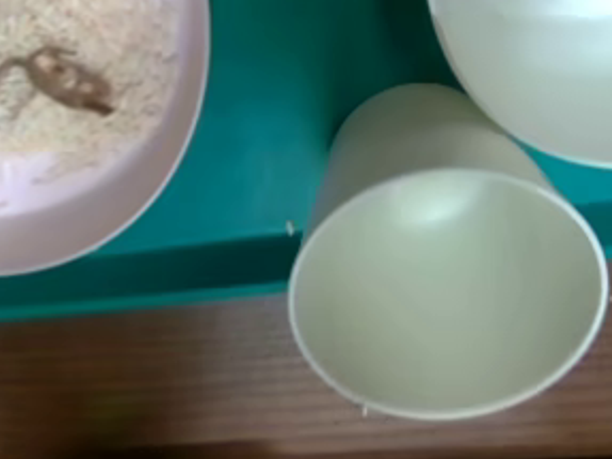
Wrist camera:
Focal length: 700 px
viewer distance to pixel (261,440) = 317 millimetres
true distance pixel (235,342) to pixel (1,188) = 109 millimetres
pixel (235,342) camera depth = 290 millimetres
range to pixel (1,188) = 249 millimetres
